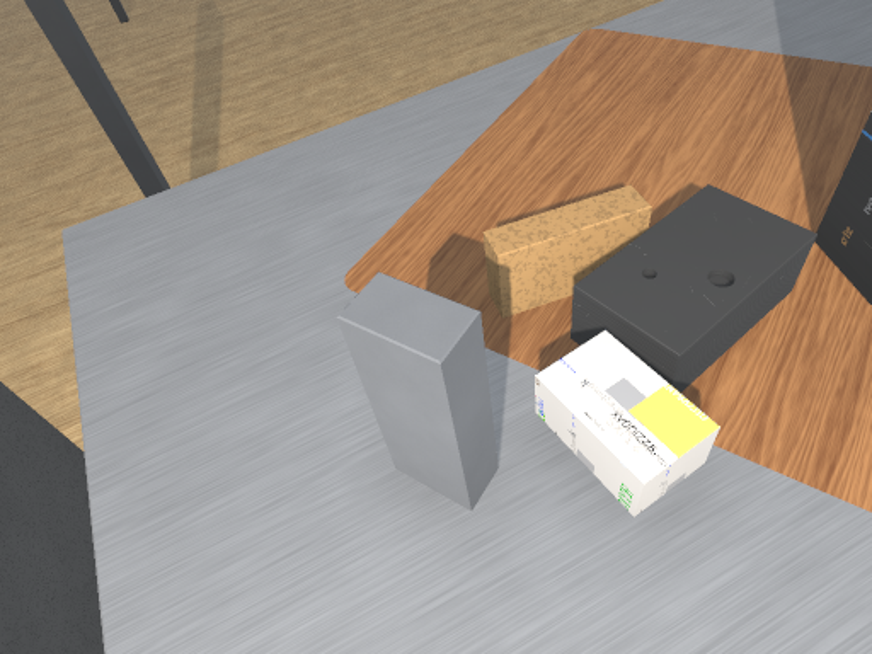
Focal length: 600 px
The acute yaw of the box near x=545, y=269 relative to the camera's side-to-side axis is 18°.
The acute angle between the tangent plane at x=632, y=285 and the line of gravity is 89°.
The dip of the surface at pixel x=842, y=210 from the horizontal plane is 90°.
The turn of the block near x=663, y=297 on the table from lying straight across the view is 39°.
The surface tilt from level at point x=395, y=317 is 0°.
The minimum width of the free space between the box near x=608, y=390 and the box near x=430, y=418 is 38 mm.
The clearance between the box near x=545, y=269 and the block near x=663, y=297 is 6 mm.
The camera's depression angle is 49°.
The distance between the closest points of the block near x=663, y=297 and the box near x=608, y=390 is 5 mm.
